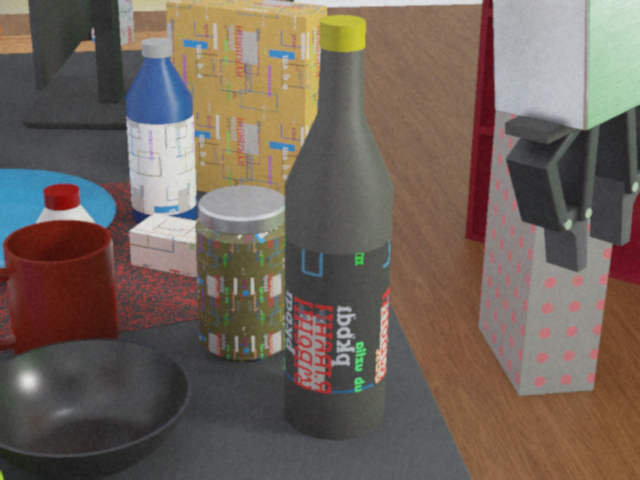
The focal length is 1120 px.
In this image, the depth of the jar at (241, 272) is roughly 88.1 cm.
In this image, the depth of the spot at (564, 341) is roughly 226.7 cm.
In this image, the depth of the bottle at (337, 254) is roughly 76.0 cm.
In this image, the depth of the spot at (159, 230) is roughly 107.1 cm.
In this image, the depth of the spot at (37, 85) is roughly 122.2 cm.
